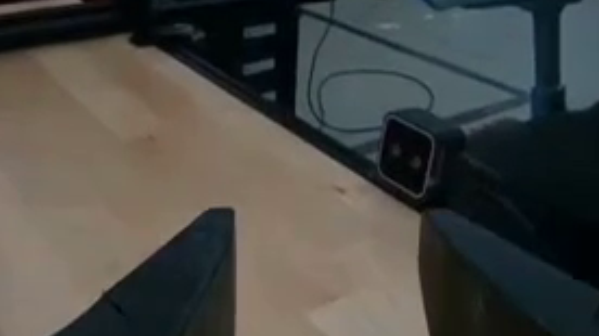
Is pixel (x=107, y=24) farther from the camera than pixel (x=276, y=79), or is it the other way around?
pixel (x=276, y=79)
Tell me the distance from the viewpoint to pixel (x=387, y=33). In cm, please. Number only.
364.9
Depth of pixel (x=317, y=85) from the viewer in cm? Number only.
293.7
does pixel (x=511, y=42) sit further than 700 centimeters away from the lens
No.
